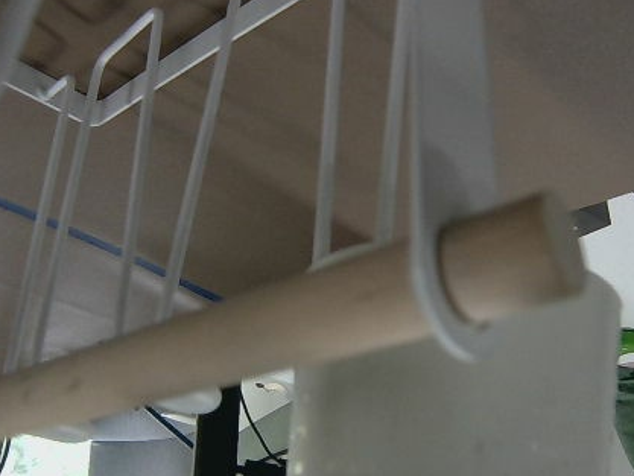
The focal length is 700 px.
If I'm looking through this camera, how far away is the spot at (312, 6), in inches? 10.9
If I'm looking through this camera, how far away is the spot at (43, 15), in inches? 11.3
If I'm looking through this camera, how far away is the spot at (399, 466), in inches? 4.4
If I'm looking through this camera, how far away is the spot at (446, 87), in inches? 3.9
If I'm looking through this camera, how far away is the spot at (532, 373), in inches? 4.5
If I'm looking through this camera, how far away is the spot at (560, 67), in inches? 11.8
